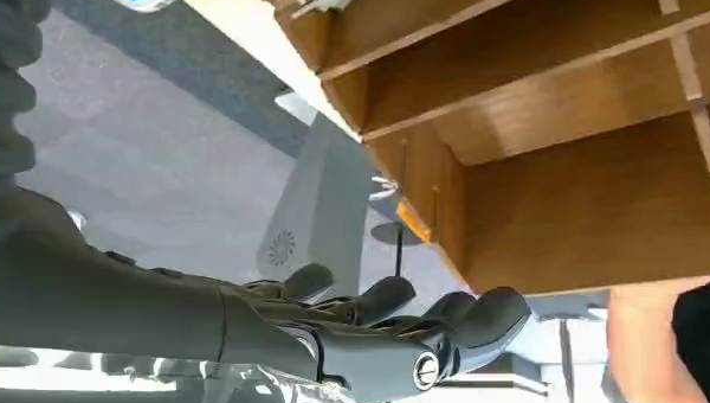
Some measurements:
What's the range from the camera to pixel (312, 173)? 1.381 m
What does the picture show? A dark grey robotic hand reaches out near a brown wooden shelving unit, with a grey carpeted floor and a grey panel behind it.
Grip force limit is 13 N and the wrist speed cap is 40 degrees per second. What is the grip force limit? The grip force limit is 13 N.
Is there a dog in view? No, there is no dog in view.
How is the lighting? It is uneven, with a few very bright, washed-out patches along the bottom and fairly even light elsewhere.
